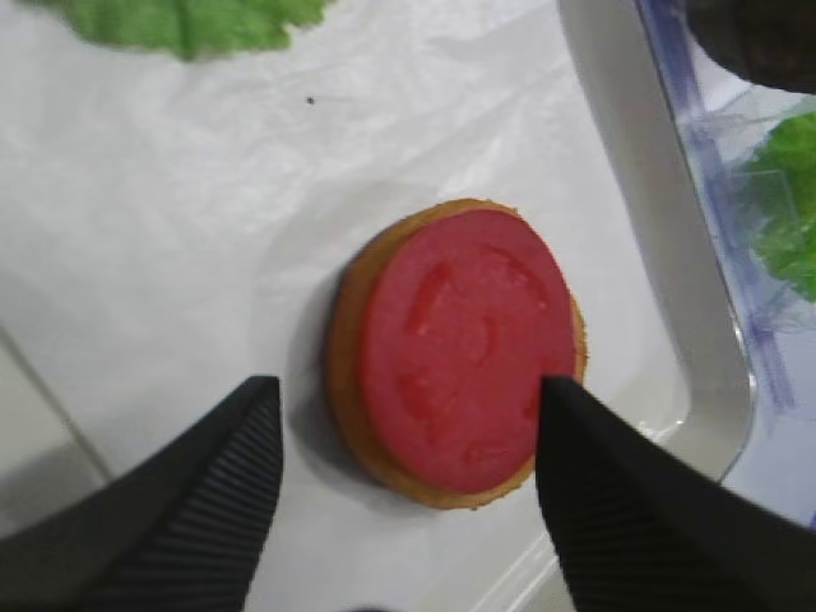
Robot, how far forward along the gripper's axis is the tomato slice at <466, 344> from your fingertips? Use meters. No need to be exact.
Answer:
About 0.06 m.
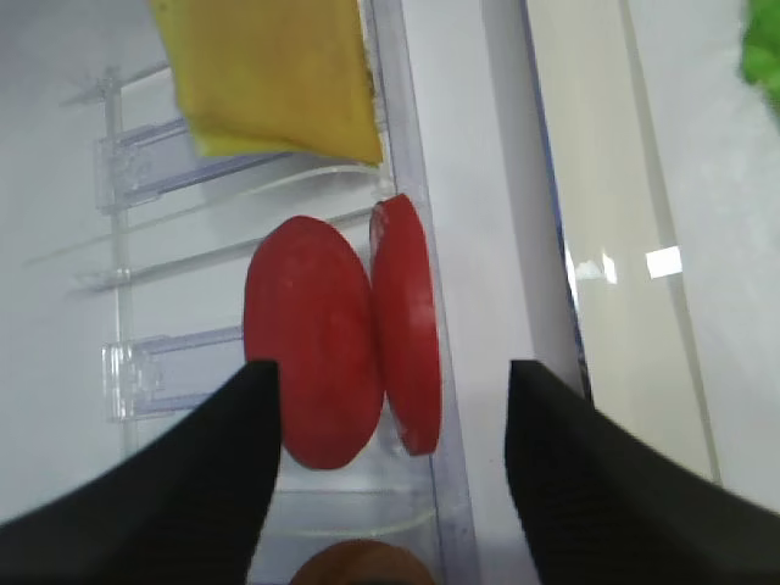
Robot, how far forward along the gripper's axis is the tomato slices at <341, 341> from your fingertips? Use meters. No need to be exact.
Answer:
About 0.08 m.
